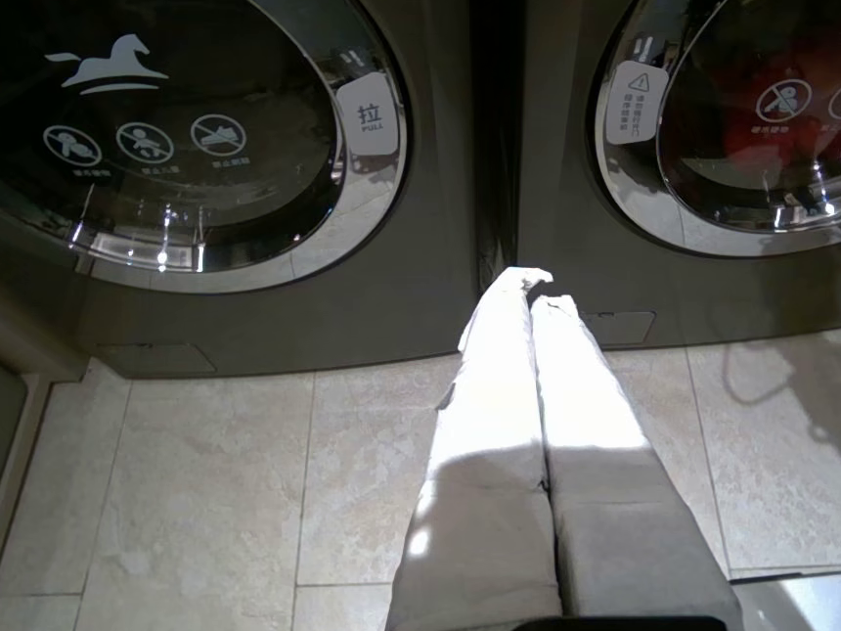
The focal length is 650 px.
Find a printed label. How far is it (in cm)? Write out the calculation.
Position in the image: (637, 89)
Opposite edges: (607, 99), (659, 111)
Apparent size = √((659 − 607)² + (111 − 99)²) = 53 px
Physical size ≈ 5.7 cm
Distance = focal length × physical size / apparent size = 650 × 5.7 / 53 = 69.9 cm
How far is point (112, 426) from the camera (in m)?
1.15
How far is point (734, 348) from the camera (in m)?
1.17
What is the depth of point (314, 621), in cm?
98.5
